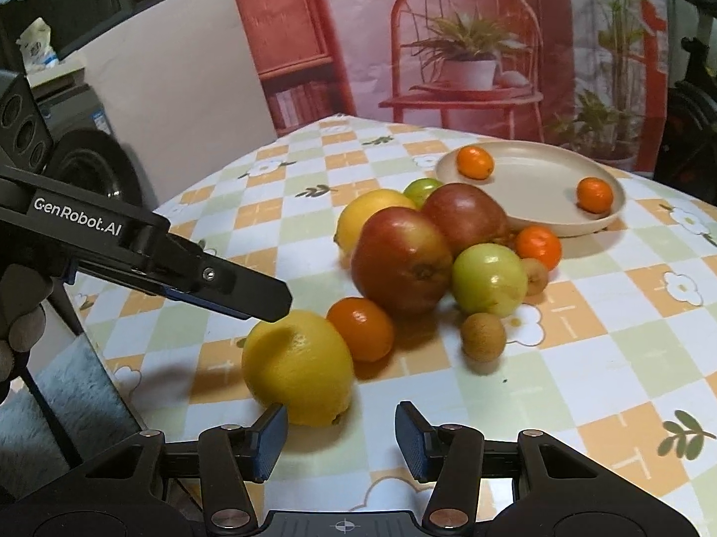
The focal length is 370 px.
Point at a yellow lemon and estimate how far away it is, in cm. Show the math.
Pixel: (295, 360)
Endpoints: (291, 423), (304, 310)
Span in the image = sqrt((304 - 291)**2 + (423 - 310)**2) = 114 px
Physical span ~ 5.5 cm
Distance = focal length * physical span / span in the image = 370 * 5.5 / 114 = 17.9 cm
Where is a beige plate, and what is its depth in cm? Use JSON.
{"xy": [535, 179], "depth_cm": 33.4}
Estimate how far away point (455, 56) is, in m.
0.710
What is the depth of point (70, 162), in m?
0.840
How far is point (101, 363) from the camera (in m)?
0.275
